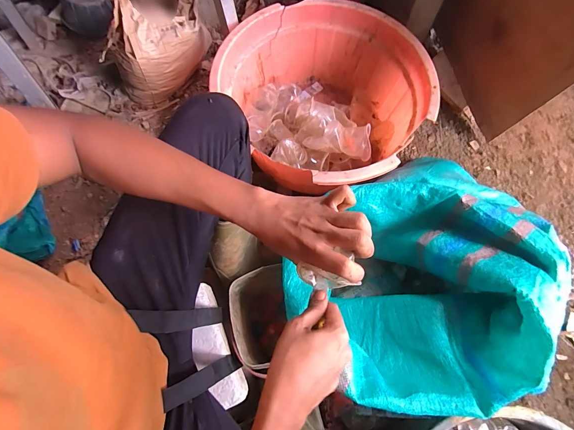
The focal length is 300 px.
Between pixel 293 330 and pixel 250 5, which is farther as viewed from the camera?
pixel 250 5

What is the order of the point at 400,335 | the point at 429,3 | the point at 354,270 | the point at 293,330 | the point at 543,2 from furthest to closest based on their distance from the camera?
the point at 429,3 > the point at 543,2 > the point at 400,335 > the point at 293,330 > the point at 354,270

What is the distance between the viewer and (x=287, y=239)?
0.32m

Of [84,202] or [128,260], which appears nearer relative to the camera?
[128,260]

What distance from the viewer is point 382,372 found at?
594mm

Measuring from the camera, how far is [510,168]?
960 millimetres

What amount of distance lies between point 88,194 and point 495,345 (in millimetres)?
1125

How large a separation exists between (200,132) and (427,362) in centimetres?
57.2

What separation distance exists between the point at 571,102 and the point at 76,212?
1.66 m

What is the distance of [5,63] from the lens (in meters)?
0.70

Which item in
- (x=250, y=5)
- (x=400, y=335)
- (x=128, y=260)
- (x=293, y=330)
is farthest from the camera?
(x=250, y=5)

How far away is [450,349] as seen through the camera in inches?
21.69

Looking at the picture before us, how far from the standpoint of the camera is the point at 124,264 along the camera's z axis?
0.46 metres

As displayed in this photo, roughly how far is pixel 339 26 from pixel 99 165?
82.7cm

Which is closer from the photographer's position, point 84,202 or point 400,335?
point 400,335

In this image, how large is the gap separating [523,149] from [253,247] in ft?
3.05

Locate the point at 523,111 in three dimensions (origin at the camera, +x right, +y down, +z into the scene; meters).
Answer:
(0.630, -0.276, 0.811)

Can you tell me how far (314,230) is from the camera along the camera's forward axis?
1.019 feet

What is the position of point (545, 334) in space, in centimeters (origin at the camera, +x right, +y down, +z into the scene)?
(39.4, 18.2, 45.8)

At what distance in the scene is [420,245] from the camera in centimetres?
63.4

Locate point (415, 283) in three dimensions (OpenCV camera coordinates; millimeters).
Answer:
(336, 180, 789)

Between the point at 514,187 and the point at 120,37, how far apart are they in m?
1.28

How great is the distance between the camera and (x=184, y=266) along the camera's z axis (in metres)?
0.47
